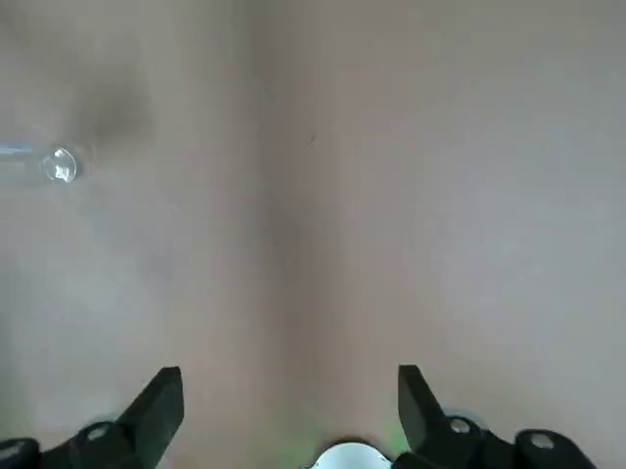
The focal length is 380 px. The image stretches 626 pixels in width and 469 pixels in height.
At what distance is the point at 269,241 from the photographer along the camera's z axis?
63.1 centimetres

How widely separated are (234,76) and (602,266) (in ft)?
2.19

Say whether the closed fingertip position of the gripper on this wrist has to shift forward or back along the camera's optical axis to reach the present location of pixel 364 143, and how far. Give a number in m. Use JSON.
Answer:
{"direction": "forward", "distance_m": 0.435}

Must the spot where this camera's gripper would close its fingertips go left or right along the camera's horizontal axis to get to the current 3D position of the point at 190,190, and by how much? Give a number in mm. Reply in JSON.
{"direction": "left", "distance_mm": 193}

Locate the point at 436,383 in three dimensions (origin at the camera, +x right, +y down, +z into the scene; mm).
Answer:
(221, 267, 681)

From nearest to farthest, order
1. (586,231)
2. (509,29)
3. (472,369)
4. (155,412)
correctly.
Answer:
(155,412)
(509,29)
(586,231)
(472,369)

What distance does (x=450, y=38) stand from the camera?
553mm

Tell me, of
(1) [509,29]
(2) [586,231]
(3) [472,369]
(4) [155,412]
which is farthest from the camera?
(3) [472,369]

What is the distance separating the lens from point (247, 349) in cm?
67.7

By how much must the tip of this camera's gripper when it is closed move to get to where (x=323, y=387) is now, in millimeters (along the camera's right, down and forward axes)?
(25, 222, 534)

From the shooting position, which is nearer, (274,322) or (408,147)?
(408,147)

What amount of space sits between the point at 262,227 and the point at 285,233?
1.51 inches

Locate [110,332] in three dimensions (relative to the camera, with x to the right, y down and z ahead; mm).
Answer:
(-368, 174, 678)

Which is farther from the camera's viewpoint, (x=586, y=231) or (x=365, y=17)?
(x=586, y=231)

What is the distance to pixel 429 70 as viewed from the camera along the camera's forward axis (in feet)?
1.85

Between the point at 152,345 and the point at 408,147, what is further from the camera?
the point at 152,345

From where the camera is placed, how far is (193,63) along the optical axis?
1.876 feet

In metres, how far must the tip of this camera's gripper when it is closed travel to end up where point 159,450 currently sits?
0.06

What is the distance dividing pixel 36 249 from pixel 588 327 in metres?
0.96

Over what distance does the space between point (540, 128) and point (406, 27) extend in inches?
10.08

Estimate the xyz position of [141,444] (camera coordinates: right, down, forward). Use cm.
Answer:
(-5.0, 6.0, 10.9)

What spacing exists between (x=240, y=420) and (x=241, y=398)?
49mm

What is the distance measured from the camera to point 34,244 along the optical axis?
2.115 ft

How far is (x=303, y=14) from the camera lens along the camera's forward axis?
55.2 centimetres

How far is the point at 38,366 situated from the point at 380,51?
2.671 ft

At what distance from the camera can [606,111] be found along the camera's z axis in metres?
0.57

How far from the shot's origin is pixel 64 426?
727mm
